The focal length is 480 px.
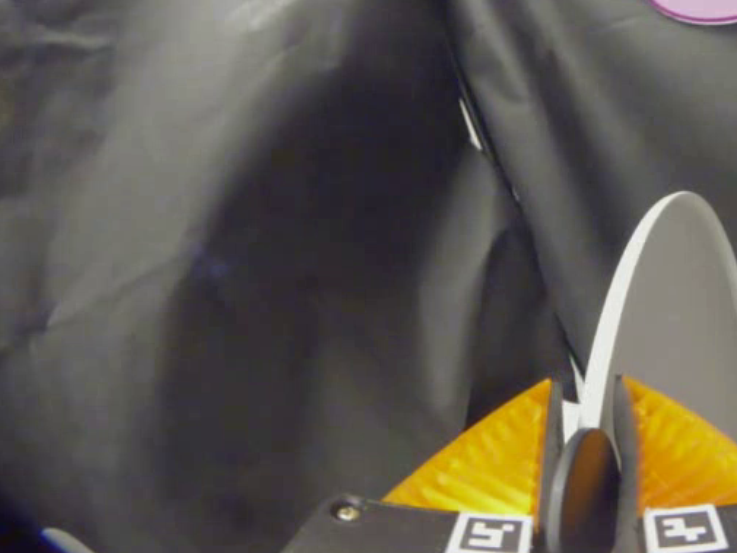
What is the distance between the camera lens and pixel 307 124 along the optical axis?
47.1cm

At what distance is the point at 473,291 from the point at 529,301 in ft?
0.29

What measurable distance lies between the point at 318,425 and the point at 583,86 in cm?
55.1

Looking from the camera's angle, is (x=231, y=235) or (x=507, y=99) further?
(x=507, y=99)

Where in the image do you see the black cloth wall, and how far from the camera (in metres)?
(225, 140), 0.436 metres

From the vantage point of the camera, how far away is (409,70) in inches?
21.39

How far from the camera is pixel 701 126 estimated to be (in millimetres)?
425

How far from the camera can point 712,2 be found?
347mm

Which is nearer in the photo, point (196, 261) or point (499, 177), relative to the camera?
point (196, 261)

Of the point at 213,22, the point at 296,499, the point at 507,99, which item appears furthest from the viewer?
the point at 507,99

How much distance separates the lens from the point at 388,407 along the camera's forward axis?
46.5 cm

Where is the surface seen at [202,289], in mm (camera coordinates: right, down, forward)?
(-152, 18, 412)

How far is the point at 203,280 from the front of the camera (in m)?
0.41

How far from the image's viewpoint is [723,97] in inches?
15.34

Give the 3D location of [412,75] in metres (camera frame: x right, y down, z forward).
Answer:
(0.038, -0.280, 0.546)

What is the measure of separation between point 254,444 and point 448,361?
0.23m

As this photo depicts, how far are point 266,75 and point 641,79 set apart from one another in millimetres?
445

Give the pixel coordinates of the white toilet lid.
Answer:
(679,315)

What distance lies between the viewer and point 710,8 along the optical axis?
35.4cm
